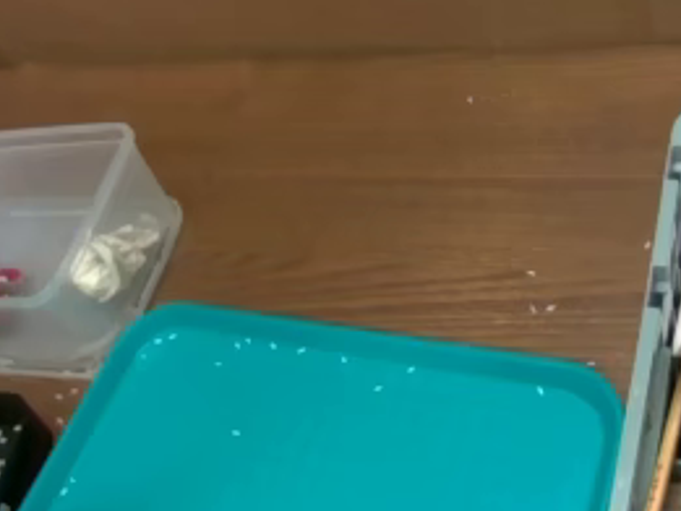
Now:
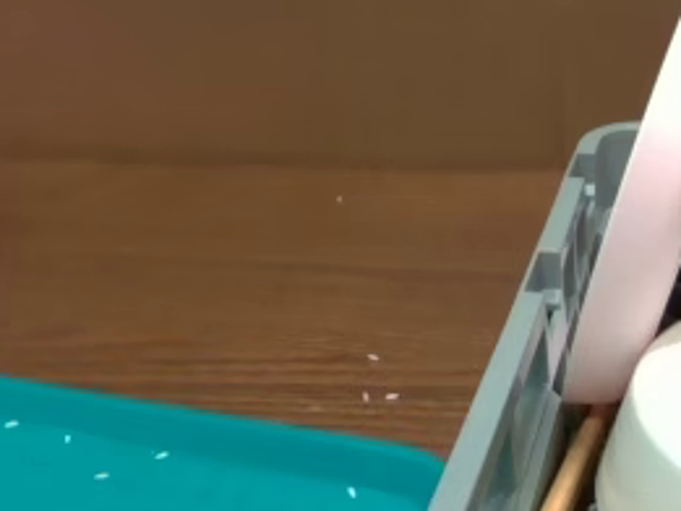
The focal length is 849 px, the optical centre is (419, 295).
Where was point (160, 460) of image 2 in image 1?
[411, 373]
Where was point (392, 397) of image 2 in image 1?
[551, 308]
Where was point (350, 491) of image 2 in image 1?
[540, 389]
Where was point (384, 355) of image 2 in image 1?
[539, 270]
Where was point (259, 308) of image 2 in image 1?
[437, 229]
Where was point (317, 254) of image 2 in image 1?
[466, 167]
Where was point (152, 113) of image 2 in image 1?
[290, 21]
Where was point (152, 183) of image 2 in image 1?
[307, 89]
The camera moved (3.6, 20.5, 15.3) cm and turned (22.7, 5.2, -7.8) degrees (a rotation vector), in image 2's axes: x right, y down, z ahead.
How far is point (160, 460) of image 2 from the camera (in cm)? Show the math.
Match in image 1: (411, 373)
Lens distortion: small
Without the rotation = (411, 373) rotated by (-22.7, -5.2, 7.8) degrees = (290, 738)
Parallax in y = 738 − 460 = 278 px
Pixels from centre = 738 − 295 = 443 px
Depth = (focal length × move down − pixels from centre × move ahead) / parallax = (849 × 20.5 − 443 × 15.3) / 278 = (17404.5 − 6777.9) / 278 = 10626.6 / 278 = 38.2 cm
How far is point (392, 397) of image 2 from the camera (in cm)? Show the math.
Match in image 1: (551, 308)
Lens distortion: small
Without the rotation = (551, 308) rotated by (-22.7, -5.2, 7.8) degrees = (453, 677)
Parallax in y = 677 − 397 = 280 px
Pixels from centre = 677 − 295 = 382 px
Depth = (focal length × move down − pixels from centre × move ahead) / parallax = (849 × 20.5 − 382 × 15.3) / 280 = (17404.5 − 5844.6) / 280 = 11559.9 / 280 = 41.3 cm
